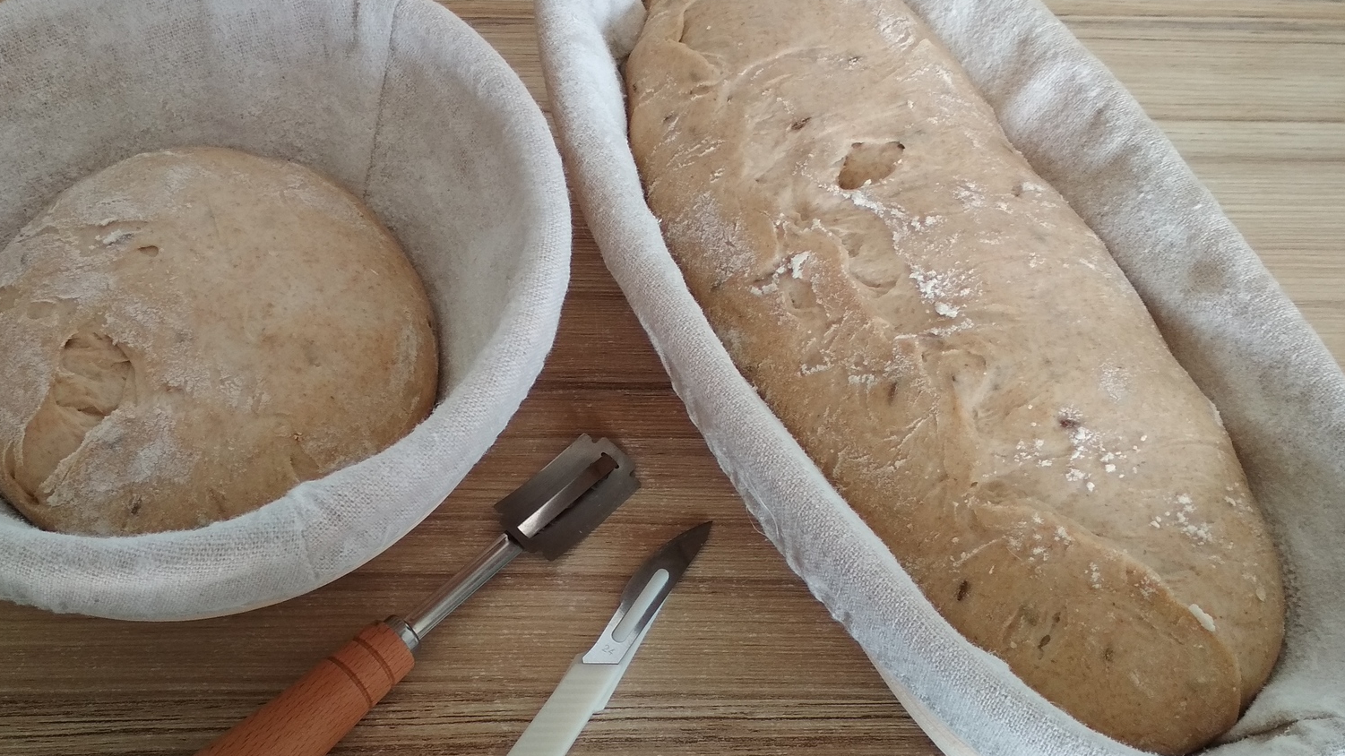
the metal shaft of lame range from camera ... 37.3cm.
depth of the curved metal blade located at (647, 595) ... 37.7cm.
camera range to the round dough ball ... 35.6cm.
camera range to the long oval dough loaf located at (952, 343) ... 37.0cm.
